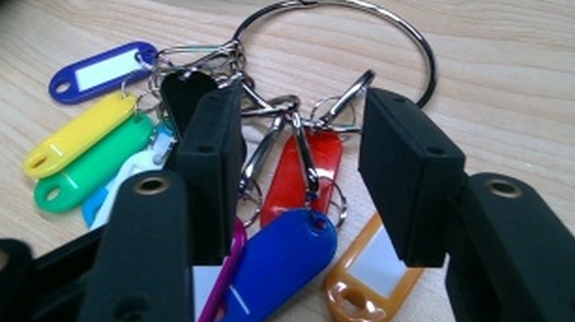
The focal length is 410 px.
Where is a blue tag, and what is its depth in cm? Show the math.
Location: (291, 251)
Opposite edges: (225, 307), (327, 219)
Apparent size = sqrt((327 - 225)^2 + (307 - 219)^2) = 135 px
Physical size: about 3.9 cm
Depth = focal length * physical size / apparent size = 410 * 3.9 / 135 = 11.8 cm
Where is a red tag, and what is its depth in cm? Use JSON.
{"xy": [285, 199], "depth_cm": 13.5}
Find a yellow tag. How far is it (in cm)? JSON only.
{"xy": [88, 128], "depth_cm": 15.0}
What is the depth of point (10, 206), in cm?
14.0
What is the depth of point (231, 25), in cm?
19.4
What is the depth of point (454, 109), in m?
0.16
